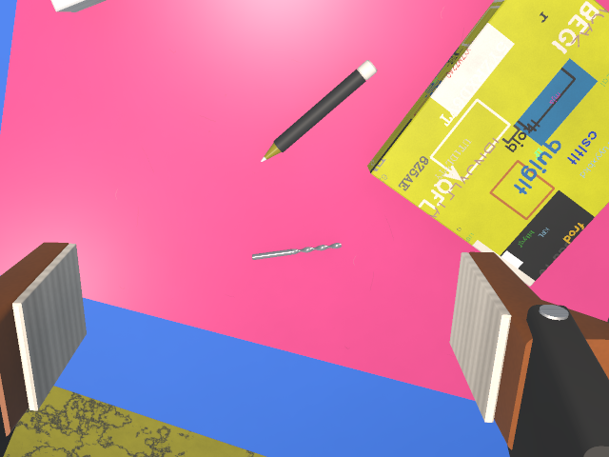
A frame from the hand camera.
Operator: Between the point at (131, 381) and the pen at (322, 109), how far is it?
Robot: roughly 27.7 cm
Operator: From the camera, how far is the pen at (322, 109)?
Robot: roughly 41.3 cm
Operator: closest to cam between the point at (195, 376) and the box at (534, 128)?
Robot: the box at (534, 128)
